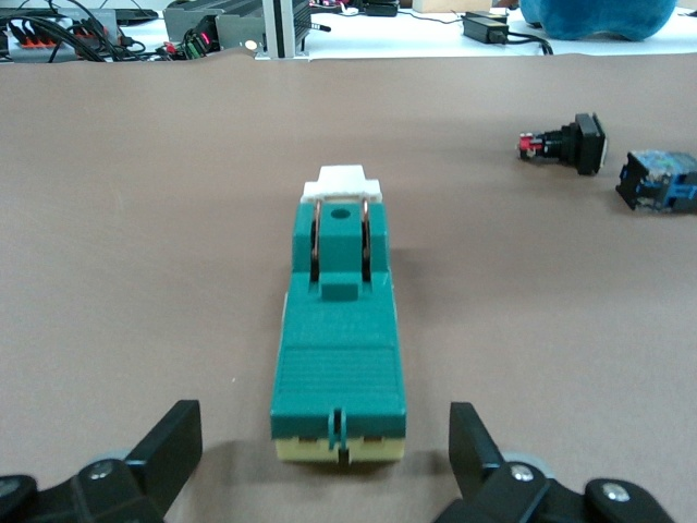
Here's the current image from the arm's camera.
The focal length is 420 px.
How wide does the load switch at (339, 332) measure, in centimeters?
around 4.3 centimeters
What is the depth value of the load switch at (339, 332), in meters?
around 0.156 meters
